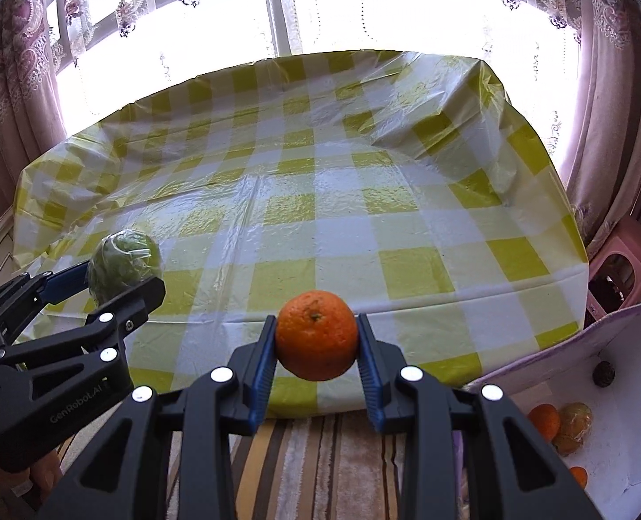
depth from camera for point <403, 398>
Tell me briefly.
68 mm or so.
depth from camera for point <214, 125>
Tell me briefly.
518 mm or so.
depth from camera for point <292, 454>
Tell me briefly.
139 mm or so.
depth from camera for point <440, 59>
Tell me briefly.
329 mm or so.
